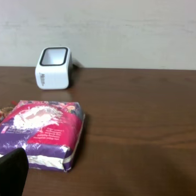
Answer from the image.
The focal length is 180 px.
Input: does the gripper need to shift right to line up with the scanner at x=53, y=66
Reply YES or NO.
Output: NO
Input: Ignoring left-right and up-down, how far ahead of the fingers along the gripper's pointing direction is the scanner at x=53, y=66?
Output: Something like 38.6 centimeters.
